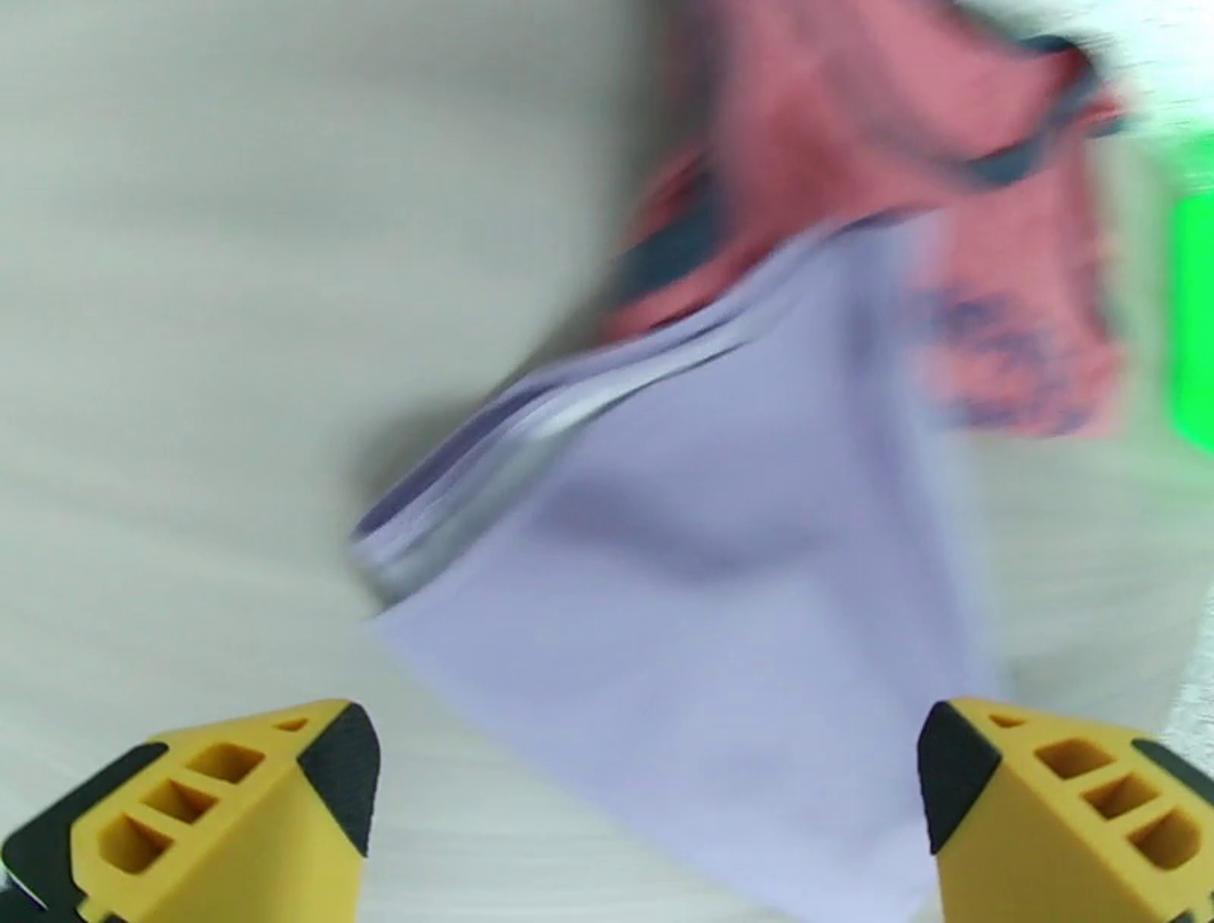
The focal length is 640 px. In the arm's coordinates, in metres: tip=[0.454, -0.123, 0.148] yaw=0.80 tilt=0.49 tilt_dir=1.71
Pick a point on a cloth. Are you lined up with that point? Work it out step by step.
Cloth: at (849, 110)
Where the gripper would land: (511, 552)
Offset right in the picture ≈ 0.121 m
Offset up in the picture ≈ 0.167 m
Picture right, in the arm's axes = (cos(yaw), sin(yaw)) = (cos(0.80), sin(0.80)) = (0.697, 0.717)
Picture up, in the arm's axes = (-sin(yaw), cos(yaw)) = (-0.717, 0.697)
Move = offset right · picture right + offset up · picture up = 0.121 · (0.697, 0.717) + 0.167 · (-0.717, 0.697) = (-0.035, 0.203) m
New position = tip + move = (0.454, -0.123) + (-0.035, 0.203) = (0.419, 0.080) m
Length of the move = √((-0.035)² + 0.203²) = 0.206 m
Lined up (within 0.02 m)? 0.206 ≥ 0.02, so no
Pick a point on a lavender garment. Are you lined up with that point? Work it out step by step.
Lavender garment: at (710, 617)
Where the gripper would land: (511, 552)
Offset right in the picture ≈ 0.077 m
Offset up in the picture ≈ -0.033 m
Picture right, in the arm's axes = (cos(yaw), sin(yaw)) = (cos(0.80), sin(0.80)) = (0.697, 0.717)
Picture up, in the arm's axes = (-sin(yaw), cos(yaw)) = (-0.717, 0.697)
Move = offset right · picture right + offset up · picture up = 0.077 · (0.697, 0.717) + (-0.033) · (-0.717, 0.697) = (0.077, 0.032) m
New position = tip + move = (0.454, -0.123) + (0.077, 0.032) = (0.531, -0.091) m
Length of the move = √(0.077² + 0.032²) = 0.083 m
Lined up (within 0.02 m)? 0.083 ≥ 0.02, so no
